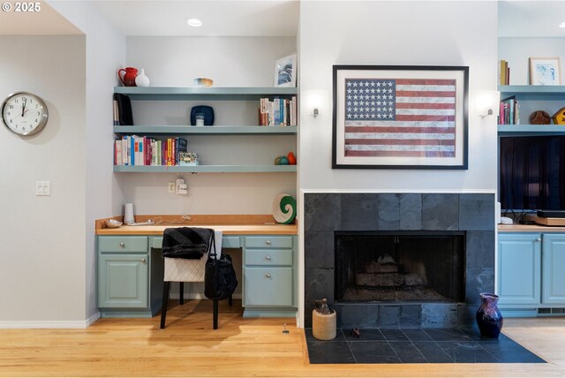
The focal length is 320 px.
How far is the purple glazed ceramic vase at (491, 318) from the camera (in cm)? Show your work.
Endpoints: (492, 293), (487, 337)
Real span: about 34.9 cm
Span in the image = sqrt((492 - 487)^2 + (337 - 293)^2) = 44 px
Distance from the camera = focal length * real span / span in the image = 320 * 34.9 / 44 = 253.8 cm
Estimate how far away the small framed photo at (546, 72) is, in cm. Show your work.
Endpoints: (528, 71), (560, 70)
Real span: about 33.0 cm
Span in the image = sqrt((560 - 528)^2 + (71 - 70)^2) = 32 px
Distance from the camera = focal length * real span / span in the image = 320 * 33.0 / 32 = 330.0 cm
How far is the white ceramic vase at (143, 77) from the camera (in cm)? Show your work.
Endpoints: (142, 68), (142, 86)
Real span: about 18.0 cm
Span in the image = 86 - 68 = 18 px
Distance from the camera = focal length * real span / span in the image = 320 * 18.0 / 18 = 320.0 cm
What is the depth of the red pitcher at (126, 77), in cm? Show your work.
Endpoints: (117, 74), (137, 74)
Real span: about 20.4 cm
Span in the image = 137 - 117 = 20 px
Distance from the camera = focal length * real span / span in the image = 320 * 20.4 / 20 = 326.4 cm
